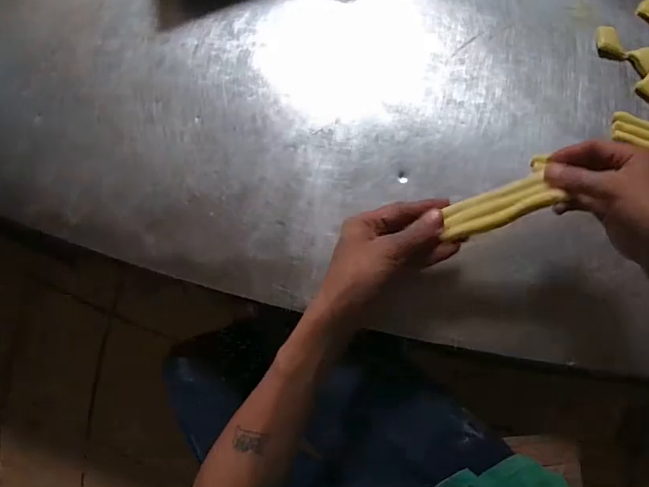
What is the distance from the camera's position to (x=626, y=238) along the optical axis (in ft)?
1.095

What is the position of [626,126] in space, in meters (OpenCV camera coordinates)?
(0.346, -0.137, 0.479)

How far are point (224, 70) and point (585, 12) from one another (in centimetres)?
48.6

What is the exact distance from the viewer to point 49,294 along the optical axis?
1.451 metres

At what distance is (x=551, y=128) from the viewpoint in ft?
1.663

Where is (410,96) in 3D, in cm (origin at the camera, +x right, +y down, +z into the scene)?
(9.5, -16.8, 53.7)

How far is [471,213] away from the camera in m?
0.409

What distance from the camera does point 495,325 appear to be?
461 millimetres

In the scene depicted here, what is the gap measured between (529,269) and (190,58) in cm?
48.3

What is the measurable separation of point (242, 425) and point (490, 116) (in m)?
0.414

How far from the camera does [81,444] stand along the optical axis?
151.5cm

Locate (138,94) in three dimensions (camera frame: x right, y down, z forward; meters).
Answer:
(-0.251, -0.183, 0.584)

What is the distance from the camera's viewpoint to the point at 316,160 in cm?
53.0

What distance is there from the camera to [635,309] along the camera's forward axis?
442mm

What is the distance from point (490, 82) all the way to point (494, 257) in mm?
216

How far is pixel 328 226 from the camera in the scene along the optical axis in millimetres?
508
